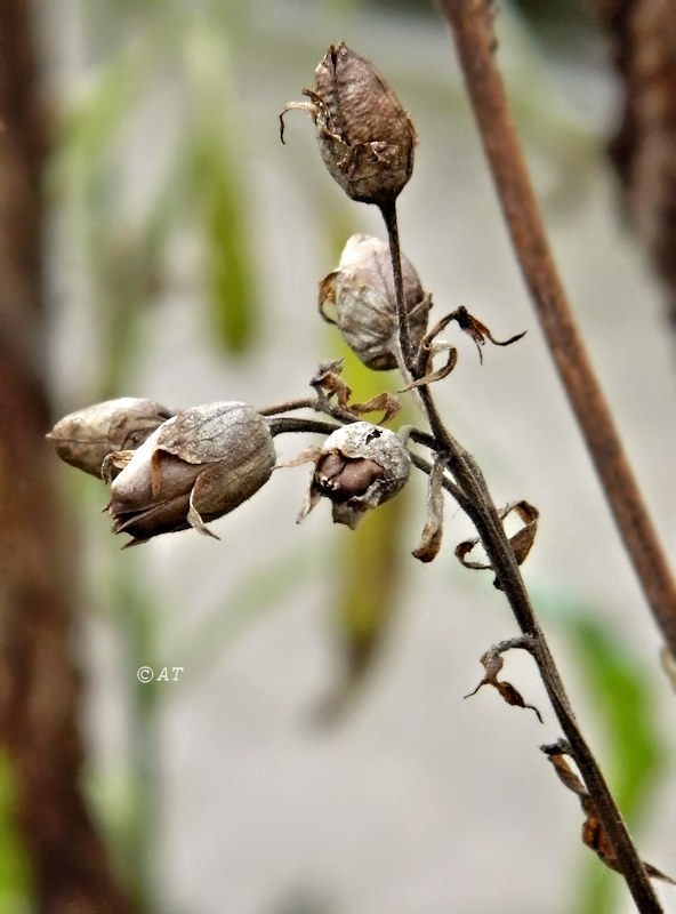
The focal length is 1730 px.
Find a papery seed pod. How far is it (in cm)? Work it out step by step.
Location: (192, 471)
Endpoints: (113, 522), (266, 423)
Apparent span = √((266 − 113)² + (522 − 423)²) = 182 px
Real span ≈ 1.7 cm
Depth = focal length × real span / apparent span = 1730 × 1.7 / 182 = 16.2 cm
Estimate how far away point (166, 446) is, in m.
0.16
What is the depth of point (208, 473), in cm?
16.5
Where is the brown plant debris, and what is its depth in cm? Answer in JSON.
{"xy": [433, 515], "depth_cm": 15.9}
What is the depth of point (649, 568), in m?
0.21
